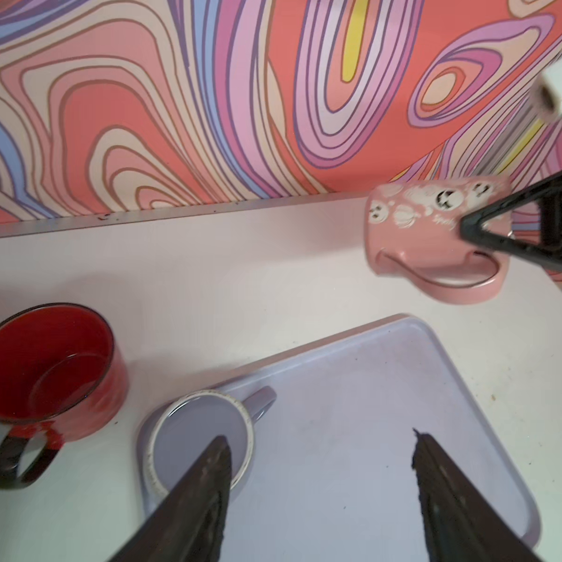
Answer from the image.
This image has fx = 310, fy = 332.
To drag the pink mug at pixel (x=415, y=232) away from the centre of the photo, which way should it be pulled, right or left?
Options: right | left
right
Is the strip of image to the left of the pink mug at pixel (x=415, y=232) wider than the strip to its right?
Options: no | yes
yes
